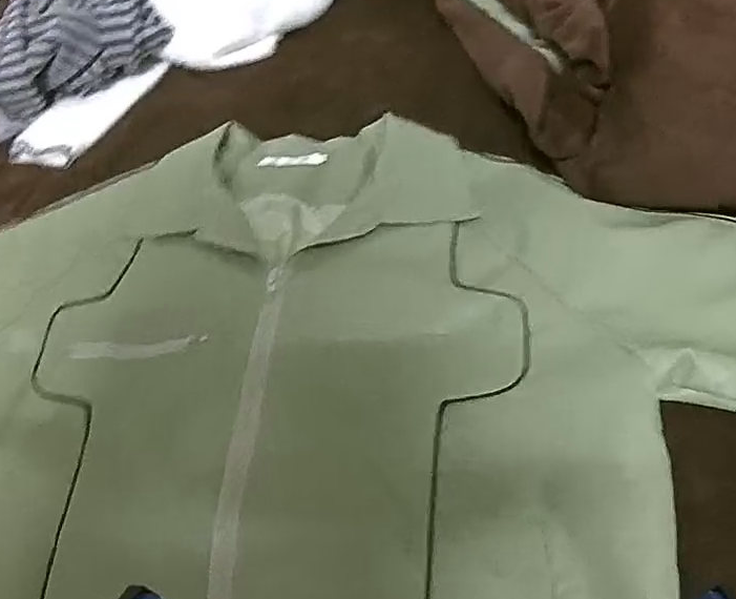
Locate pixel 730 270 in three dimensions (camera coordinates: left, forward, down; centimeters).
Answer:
(-28.3, 45.5, -3.2)

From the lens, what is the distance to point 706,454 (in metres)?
0.375

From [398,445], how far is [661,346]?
0.634 ft

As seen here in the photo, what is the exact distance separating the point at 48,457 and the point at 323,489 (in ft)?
0.672

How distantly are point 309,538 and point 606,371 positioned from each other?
0.219m

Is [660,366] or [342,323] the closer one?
[660,366]

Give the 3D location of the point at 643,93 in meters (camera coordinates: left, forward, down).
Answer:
(-0.207, 0.454, -0.167)

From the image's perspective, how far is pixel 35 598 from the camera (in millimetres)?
340

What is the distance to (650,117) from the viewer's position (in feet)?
1.497

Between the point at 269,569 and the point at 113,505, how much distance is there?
0.116 m

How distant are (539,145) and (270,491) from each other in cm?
38.0

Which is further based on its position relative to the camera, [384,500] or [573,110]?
[573,110]

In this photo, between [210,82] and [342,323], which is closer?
[342,323]

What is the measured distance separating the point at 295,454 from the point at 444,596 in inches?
5.24

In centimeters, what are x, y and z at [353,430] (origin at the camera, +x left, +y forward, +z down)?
(1.0, 41.1, 8.4)

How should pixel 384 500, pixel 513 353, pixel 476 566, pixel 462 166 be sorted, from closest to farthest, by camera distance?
pixel 476 566 < pixel 384 500 < pixel 513 353 < pixel 462 166

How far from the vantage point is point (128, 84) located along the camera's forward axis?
0.769 metres

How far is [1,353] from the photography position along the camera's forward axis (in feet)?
1.565

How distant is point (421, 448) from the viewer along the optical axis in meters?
0.395

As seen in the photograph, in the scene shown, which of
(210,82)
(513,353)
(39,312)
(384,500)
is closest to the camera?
(384,500)

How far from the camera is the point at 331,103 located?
70.0 centimetres

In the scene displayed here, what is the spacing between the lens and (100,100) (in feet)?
2.471

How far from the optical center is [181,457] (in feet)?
1.337
